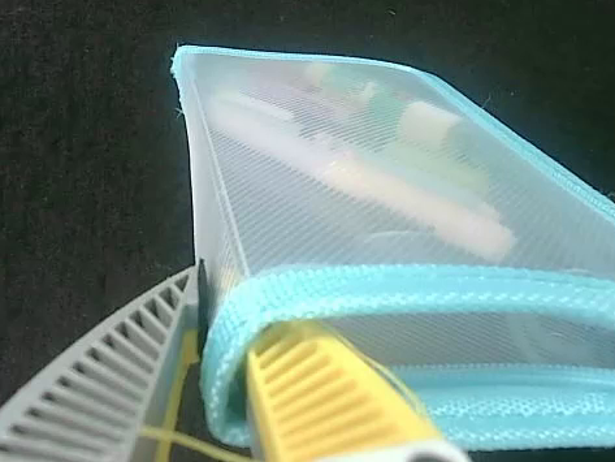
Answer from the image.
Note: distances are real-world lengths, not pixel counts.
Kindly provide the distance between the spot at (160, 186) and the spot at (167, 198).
0.3 in
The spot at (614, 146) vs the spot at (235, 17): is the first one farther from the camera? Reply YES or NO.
NO
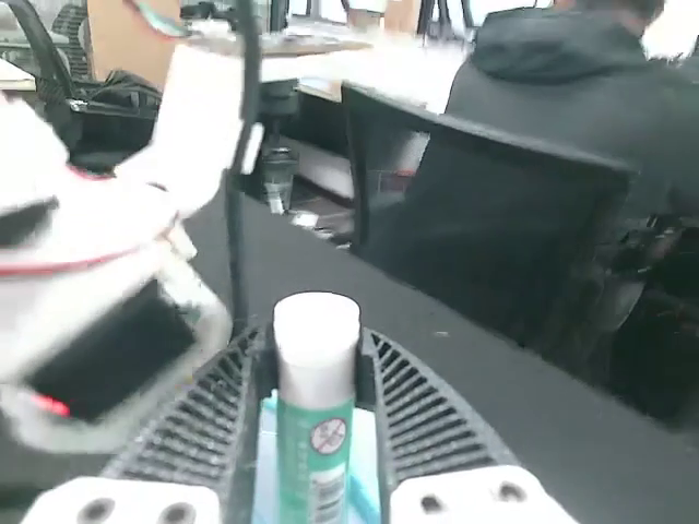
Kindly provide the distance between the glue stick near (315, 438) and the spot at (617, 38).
27.0 in
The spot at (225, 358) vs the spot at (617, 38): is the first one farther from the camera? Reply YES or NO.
NO
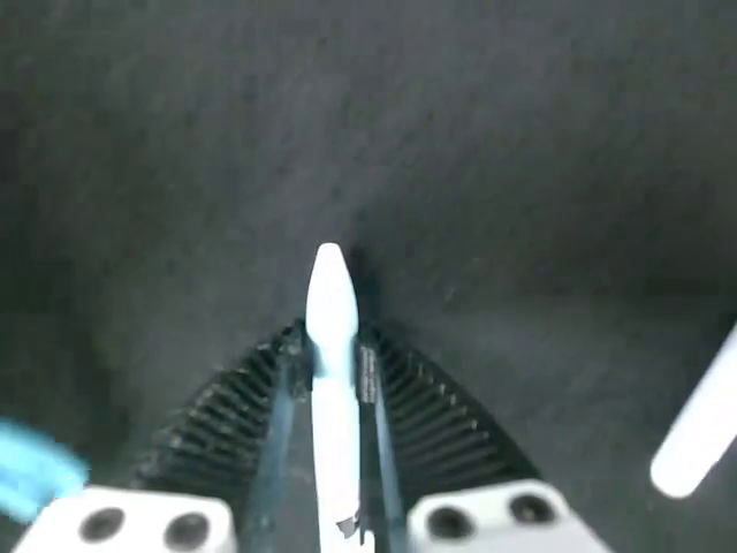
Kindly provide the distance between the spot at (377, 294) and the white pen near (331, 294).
0.5 in
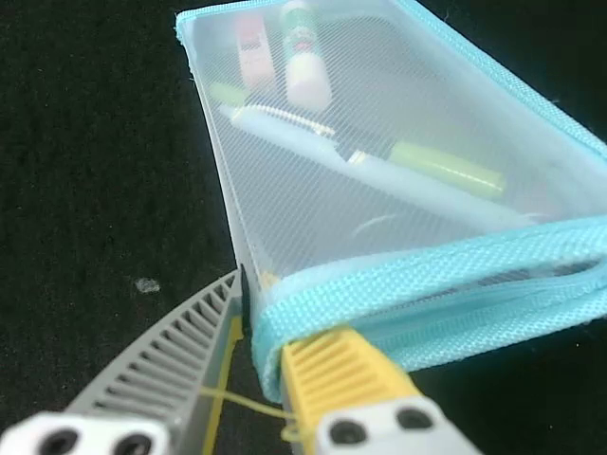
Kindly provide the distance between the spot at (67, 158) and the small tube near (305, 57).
6.9 in
